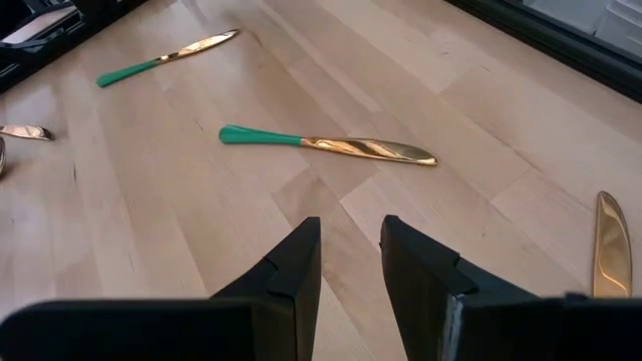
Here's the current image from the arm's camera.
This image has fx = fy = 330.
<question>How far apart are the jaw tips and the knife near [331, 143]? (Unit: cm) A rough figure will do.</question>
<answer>22 cm</answer>
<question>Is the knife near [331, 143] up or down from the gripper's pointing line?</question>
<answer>down</answer>
